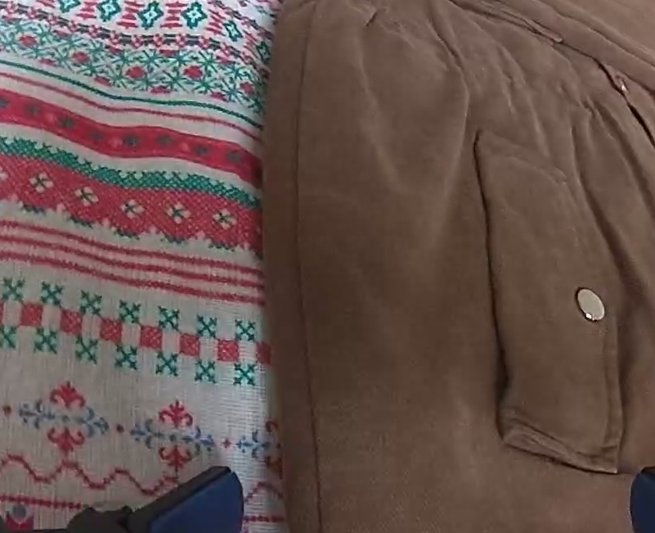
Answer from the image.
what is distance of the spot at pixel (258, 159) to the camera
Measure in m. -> About 0.197m
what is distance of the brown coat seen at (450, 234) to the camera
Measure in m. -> About 0.211m
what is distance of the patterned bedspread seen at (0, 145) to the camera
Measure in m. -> About 0.154m
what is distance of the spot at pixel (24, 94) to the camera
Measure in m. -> About 0.166m
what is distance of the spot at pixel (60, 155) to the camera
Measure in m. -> About 0.163m
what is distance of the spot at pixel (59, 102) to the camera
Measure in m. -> About 0.171m
